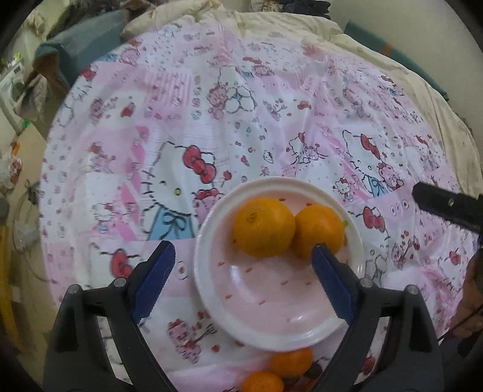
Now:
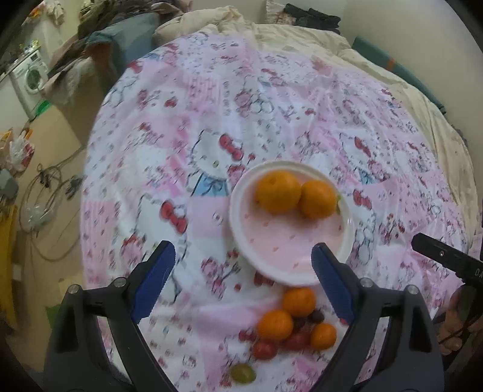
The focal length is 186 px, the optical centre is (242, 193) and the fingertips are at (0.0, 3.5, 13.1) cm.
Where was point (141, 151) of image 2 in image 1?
[89, 182]
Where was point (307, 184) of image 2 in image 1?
[303, 214]
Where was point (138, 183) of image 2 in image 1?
[86, 226]
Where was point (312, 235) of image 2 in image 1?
[311, 276]
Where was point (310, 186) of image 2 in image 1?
[307, 218]
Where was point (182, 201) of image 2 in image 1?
[136, 249]
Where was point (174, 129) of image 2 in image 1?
[129, 146]
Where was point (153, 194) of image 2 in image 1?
[101, 242]
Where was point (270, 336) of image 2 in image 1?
out of view
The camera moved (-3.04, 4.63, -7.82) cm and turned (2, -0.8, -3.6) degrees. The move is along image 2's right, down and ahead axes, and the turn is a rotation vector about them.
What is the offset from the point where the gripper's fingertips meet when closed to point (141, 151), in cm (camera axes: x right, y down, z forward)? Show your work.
Same point in image 1: (89, 182)
Lens distortion: too large to triangulate
Estimated depth ≈ 25.5 cm
Right of the camera ≈ -15.8 cm
Down from the camera ≈ -6.6 cm
Offset = (right, down, depth) − fingertips = (-15.8, -6.6, 25.5) − (0.0, 3.5, 13.1) = (-15.8, -10.1, 12.4) cm
Between the fingers? no
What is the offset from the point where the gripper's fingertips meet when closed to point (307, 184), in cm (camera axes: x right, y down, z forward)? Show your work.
Same point in image 1: (303, 214)
Lens distortion: small
Without the rotation = (303, 214) rotated by (-2, 0.8, 3.6) degrees = (305, 225)
Shift in y = 225 − 184 = 41 px
Pixels from centre = 225 − 193 = 32 px
Depth = (focal length × move down − pixels from centre × move ahead) ÷ shift = (186 × 4.63 − 32 × (-7.82)) ÷ 41 = (861.18 − (-250.24)) ÷ 41 = 1111.42 ÷ 41 = 27.1 cm
Right of the camera ≈ 9.9 cm
Down from the camera ≈ -1.4 cm
Offset = (right, down, depth) − fingertips = (9.9, -1.4, 27.1) − (0.0, 3.5, 13.1) = (9.9, -4.9, 14.0) cm
Between the fingers? no
